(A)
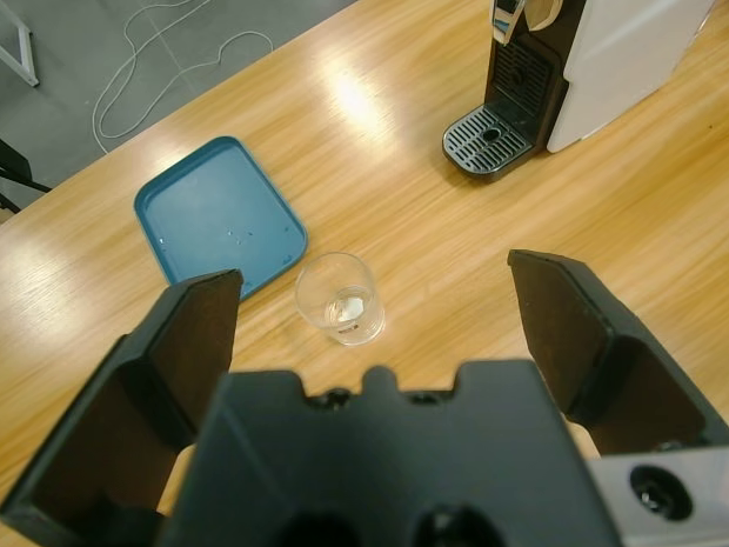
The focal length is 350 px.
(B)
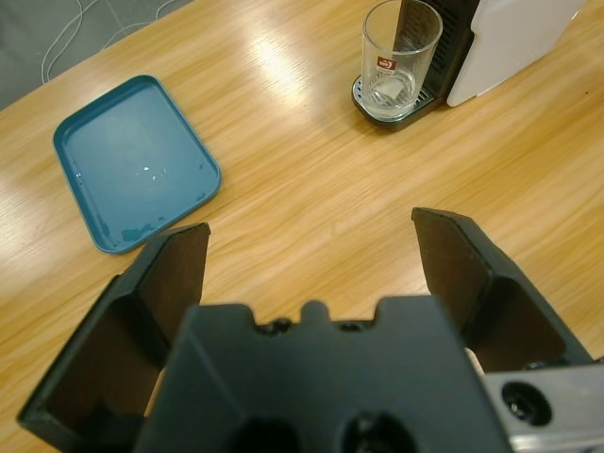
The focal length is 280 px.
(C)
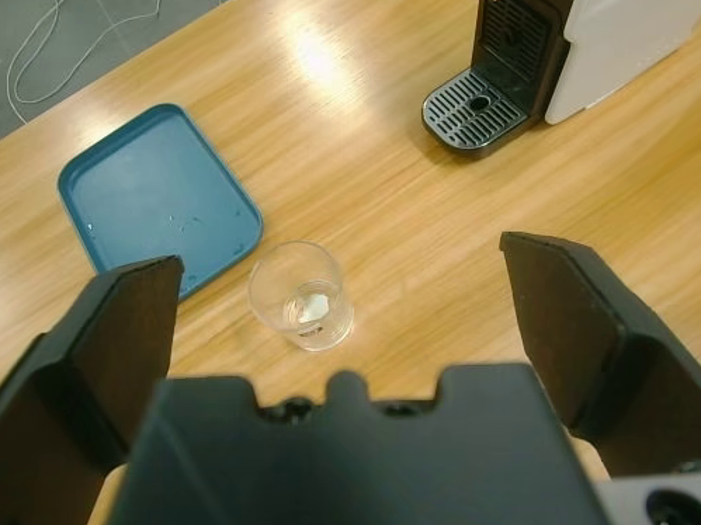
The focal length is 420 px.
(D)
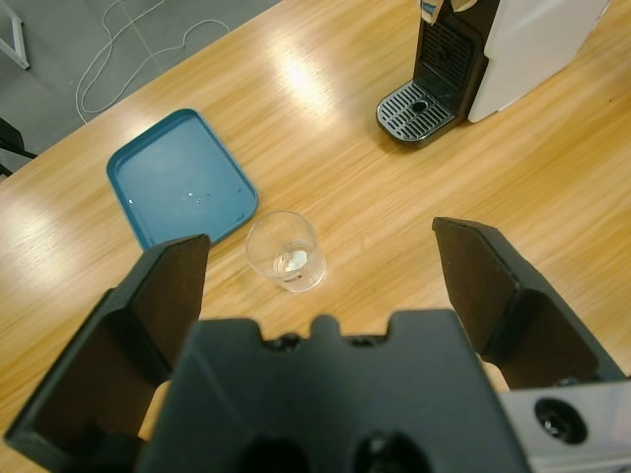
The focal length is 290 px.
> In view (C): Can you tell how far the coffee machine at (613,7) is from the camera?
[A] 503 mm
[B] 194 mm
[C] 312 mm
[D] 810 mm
[C] 312 mm
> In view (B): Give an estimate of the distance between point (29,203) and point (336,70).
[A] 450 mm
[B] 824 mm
[A] 450 mm
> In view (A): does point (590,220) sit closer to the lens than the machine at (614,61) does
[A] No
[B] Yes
[A] No
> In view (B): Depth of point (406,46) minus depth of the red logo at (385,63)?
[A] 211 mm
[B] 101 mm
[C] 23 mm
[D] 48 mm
[D] 48 mm
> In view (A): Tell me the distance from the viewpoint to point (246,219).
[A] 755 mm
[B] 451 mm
[B] 451 mm
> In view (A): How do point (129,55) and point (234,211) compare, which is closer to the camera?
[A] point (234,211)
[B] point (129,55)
[A] point (234,211)
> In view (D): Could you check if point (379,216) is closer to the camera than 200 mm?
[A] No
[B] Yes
[A] No
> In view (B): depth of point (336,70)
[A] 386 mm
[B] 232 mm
[A] 386 mm
